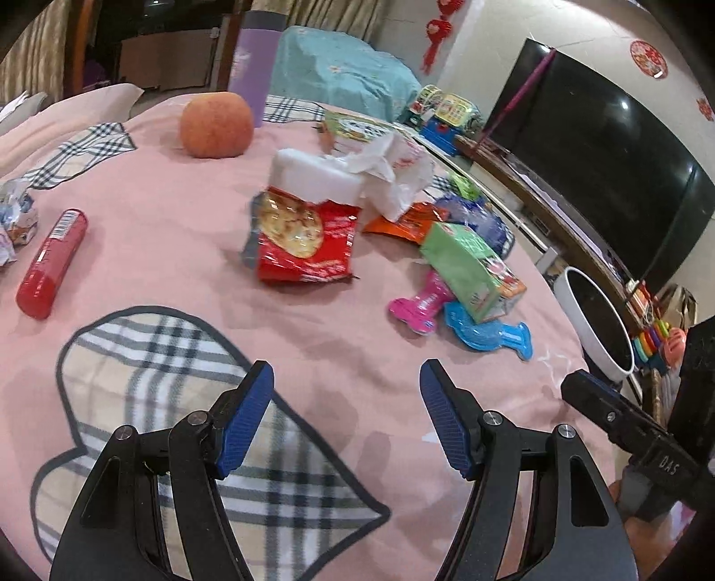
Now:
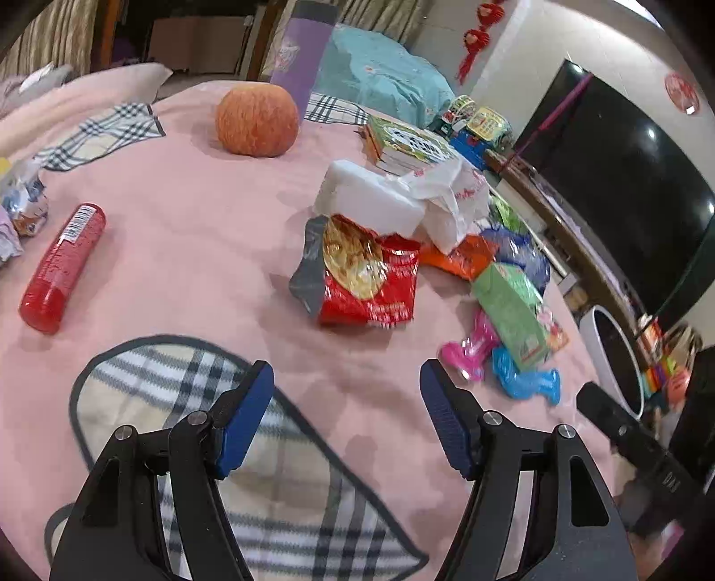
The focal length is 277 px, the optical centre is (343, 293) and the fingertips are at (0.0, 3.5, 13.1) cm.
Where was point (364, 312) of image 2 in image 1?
[300, 269]
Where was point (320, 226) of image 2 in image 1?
[259, 201]
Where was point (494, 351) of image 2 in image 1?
[446, 304]
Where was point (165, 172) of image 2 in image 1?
[136, 179]
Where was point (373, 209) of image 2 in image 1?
[315, 187]
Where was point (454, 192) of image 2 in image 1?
[388, 162]
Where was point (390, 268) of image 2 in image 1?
[326, 231]
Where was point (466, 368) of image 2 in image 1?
[417, 321]
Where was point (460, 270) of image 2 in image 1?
[408, 235]
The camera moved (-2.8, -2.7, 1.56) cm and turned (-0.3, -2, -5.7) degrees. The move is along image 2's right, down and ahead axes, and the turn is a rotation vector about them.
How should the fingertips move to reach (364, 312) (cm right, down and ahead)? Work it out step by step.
In image 1: (300, 269)
Lens distortion: small
Corrected for the turn = (300, 269) rotated by (0.3, 2, 5.7) degrees = (312, 264)
Disparity in x = 312 - 364 = -52 px
Pixels from centre = 312 - 343 = -31 px
Depth = (focal length * move right - pixels from centre * move ahead) / disparity = (277 * (-2.8) - (-31) * 1.56) / (-52) = (-775.6 - (-48.36)) / (-52) = -727.24 / (-52) = 14.0 cm
Right of the camera = (x - centre x) * depth / focal length = (364 - 343) * 14.0 / 277 = 1.1 cm
Down from the camera = (y - centre y) * depth / focal length = (312 - 293) * 14.0 / 277 = 1.0 cm
From the fingertips = (right, down, depth) - fingertips = (1.1, 1.0, 14.0) - (0.0, 3.5, 13.1) = (1.1, -2.5, 0.9) cm
Between the fingers? no
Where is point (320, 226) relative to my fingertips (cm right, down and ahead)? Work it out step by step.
In image 1: (259, 201)
Lens distortion: too large to triangulate
Depth by eye: about 14.3 cm
Right of the camera = (x - centre x) * depth / focal length = (320 - 343) * 14.3 / 277 = -1.2 cm
Down from the camera = (y - centre y) * depth / focal length = (226 - 293) * 14.3 / 277 = -3.5 cm
From the fingertips = (right, down, depth) - fingertips = (-1.2, -3.5, 14.3) - (0.0, 3.5, 13.1) = (-1.2, -7.0, 1.2) cm
Between the fingers? no
